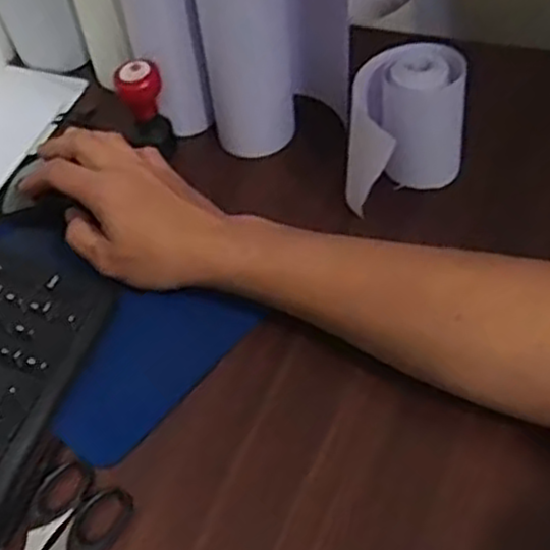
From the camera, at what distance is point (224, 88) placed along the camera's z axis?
23.41 inches

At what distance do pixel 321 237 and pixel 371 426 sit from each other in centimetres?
11.8

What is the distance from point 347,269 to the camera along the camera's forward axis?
468 millimetres

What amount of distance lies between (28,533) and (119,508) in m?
0.05

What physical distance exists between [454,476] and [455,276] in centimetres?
11.3

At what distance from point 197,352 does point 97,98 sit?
11.03 inches

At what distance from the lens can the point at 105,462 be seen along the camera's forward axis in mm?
457

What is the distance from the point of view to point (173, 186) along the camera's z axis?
54.1 centimetres

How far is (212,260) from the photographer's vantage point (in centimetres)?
49.2

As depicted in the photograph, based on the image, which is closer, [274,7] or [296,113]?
[274,7]

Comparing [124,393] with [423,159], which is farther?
[423,159]

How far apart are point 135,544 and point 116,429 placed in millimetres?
74

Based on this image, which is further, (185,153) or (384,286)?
(185,153)

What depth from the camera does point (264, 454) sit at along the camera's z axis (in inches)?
17.82

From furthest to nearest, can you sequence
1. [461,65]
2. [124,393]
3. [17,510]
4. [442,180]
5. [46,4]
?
[46,4], [442,180], [461,65], [124,393], [17,510]

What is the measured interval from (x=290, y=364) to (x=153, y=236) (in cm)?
12.1

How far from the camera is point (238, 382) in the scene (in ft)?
1.58

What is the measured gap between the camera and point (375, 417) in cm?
46.4

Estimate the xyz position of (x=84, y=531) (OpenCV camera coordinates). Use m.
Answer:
(-0.109, 0.147, 0.429)

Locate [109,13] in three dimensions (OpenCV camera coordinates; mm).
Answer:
(-131, -204, 622)

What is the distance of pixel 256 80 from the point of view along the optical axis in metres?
0.59

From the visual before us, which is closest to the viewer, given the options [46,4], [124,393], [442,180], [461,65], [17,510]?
[17,510]

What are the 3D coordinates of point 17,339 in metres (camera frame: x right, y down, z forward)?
(-0.167, 0.042, 0.491)
